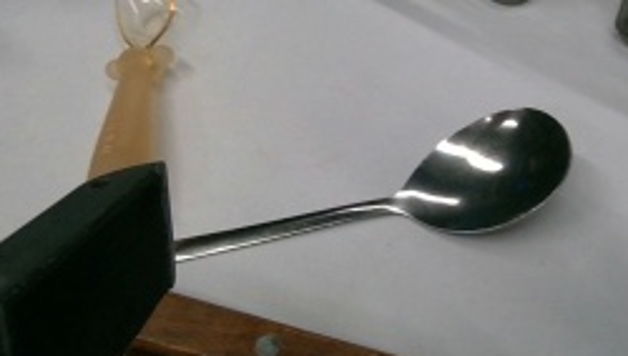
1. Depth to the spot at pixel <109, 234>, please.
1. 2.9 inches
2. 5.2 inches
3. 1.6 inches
1. 2.9 inches
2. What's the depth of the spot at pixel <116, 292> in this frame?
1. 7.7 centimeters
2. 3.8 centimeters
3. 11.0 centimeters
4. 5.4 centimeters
1. 7.7 centimeters
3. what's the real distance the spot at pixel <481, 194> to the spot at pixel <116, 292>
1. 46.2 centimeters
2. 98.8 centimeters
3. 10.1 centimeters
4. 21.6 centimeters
3. 10.1 centimeters
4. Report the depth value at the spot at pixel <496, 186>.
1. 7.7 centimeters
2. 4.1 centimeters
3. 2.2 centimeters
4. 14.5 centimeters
4. 14.5 centimeters
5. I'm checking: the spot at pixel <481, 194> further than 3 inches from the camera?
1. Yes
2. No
1. Yes
